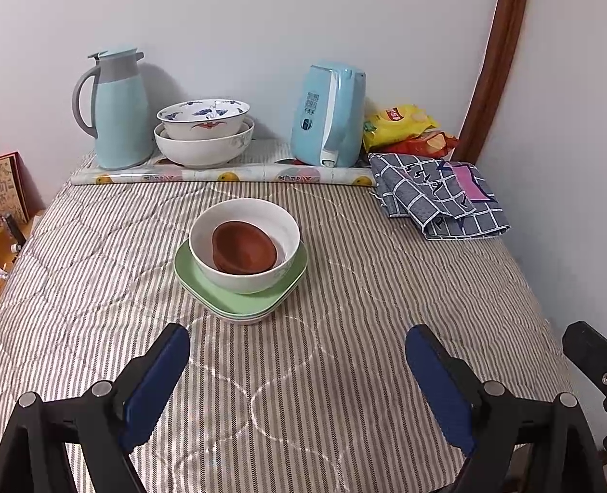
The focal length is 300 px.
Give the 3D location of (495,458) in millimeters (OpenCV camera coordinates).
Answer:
(45, 50, 45)

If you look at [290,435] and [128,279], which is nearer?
[290,435]

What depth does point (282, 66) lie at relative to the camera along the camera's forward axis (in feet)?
1.79

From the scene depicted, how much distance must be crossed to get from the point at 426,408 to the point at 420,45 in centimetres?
70.9

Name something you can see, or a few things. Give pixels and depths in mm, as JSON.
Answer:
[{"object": "pale blue jug", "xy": [117, 107], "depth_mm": 417}, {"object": "white bowl", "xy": [250, 280], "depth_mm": 281}, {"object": "blue kettle", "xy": [331, 120], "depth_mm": 486}, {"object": "small brown bowl", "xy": [244, 245], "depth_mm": 323}, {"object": "folded checked cloth", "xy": [440, 196], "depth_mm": 504}, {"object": "rolled patterned mat", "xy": [226, 175], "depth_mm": 489}]

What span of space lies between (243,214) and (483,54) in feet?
2.42

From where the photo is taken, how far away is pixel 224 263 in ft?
0.94

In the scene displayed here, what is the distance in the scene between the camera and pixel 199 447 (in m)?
0.21

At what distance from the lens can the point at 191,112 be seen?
1.787 ft

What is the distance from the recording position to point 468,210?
0.50 m

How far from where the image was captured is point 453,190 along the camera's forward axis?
0.51 metres

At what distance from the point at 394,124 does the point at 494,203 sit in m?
0.27

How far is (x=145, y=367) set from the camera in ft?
0.26

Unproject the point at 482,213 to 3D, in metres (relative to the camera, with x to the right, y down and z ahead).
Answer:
(0.350, -0.065, 0.501)

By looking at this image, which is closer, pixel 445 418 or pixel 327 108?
pixel 445 418

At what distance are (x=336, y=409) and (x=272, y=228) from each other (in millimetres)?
214

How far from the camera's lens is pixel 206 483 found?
19.1 centimetres

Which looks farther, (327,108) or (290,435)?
(327,108)
